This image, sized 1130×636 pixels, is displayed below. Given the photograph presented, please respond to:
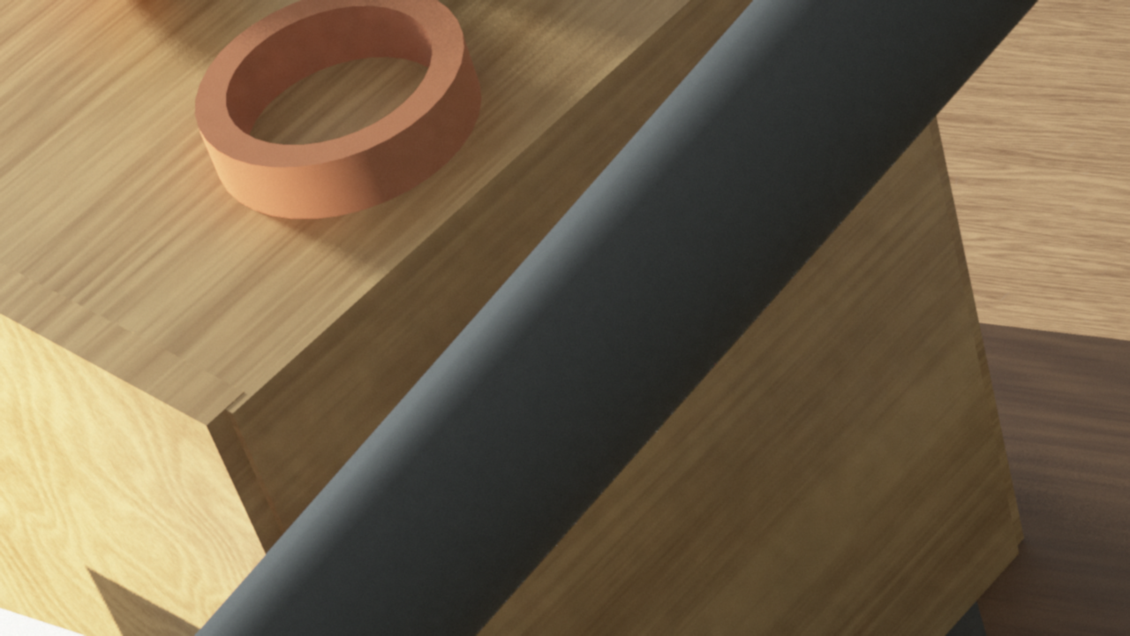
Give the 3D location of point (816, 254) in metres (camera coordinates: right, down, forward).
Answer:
(0.100, -0.025, 1.183)

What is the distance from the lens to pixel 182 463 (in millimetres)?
1008

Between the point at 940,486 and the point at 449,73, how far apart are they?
1.248ft

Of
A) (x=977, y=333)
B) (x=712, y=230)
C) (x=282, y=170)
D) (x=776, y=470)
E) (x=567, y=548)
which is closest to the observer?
(x=712, y=230)

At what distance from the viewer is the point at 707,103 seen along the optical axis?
655 mm

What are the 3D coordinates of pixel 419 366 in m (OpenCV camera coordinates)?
(-0.050, 0.017, 1.030)

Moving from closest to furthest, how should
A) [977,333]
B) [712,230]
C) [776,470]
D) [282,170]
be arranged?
[712,230]
[282,170]
[776,470]
[977,333]

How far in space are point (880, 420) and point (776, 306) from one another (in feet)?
0.355

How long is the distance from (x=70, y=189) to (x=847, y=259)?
31.7 centimetres

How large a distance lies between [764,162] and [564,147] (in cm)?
40.2

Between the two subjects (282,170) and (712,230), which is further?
(282,170)

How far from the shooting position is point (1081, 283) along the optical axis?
2674mm

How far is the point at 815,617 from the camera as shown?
4.175 feet

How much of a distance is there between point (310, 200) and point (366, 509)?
0.382 m

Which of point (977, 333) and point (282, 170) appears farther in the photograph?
point (977, 333)

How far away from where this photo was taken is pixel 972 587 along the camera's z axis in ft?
4.472

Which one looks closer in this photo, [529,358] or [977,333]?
[529,358]

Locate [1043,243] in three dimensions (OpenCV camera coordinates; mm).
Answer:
(437, -68, 2725)

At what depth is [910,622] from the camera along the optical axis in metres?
1.333

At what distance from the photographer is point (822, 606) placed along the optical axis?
4.179 ft

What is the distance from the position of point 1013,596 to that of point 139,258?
503 mm

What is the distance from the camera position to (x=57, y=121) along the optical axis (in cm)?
111.3

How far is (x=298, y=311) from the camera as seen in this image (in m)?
0.999
